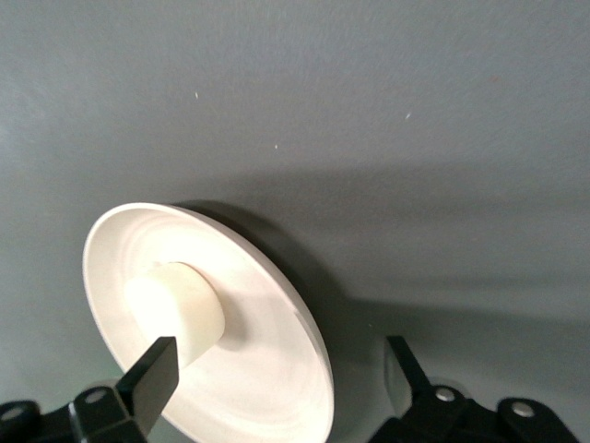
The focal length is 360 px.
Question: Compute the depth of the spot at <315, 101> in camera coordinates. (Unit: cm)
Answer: 15.5 cm from the camera.

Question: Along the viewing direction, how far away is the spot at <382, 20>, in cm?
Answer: 13.2 cm or so.

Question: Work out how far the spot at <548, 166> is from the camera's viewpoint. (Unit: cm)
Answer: Somewhere near 12.6 cm.

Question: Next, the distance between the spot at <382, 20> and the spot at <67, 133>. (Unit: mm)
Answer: Straight line: 216 mm.

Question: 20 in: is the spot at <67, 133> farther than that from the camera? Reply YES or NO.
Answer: NO

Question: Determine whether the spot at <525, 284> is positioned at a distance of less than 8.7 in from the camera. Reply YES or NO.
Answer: YES

